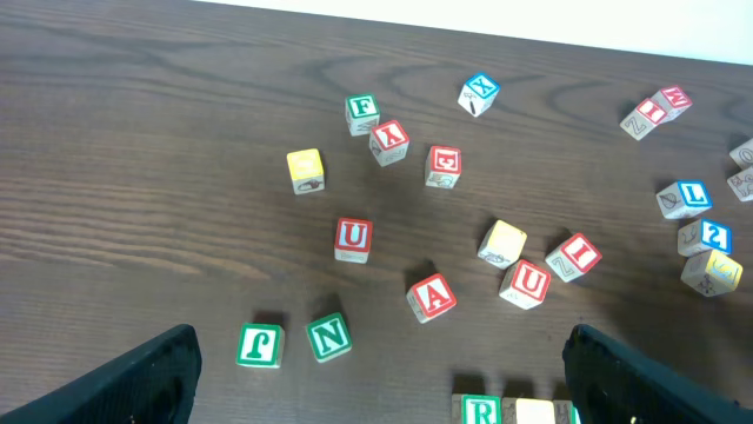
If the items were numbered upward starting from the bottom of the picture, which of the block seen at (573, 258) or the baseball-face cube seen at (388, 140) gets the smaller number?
the block
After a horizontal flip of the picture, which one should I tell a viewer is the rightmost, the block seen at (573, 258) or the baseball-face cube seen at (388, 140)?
the baseball-face cube
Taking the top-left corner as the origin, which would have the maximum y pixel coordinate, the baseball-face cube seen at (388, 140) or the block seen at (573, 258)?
the block
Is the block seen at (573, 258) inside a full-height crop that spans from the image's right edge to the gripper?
yes
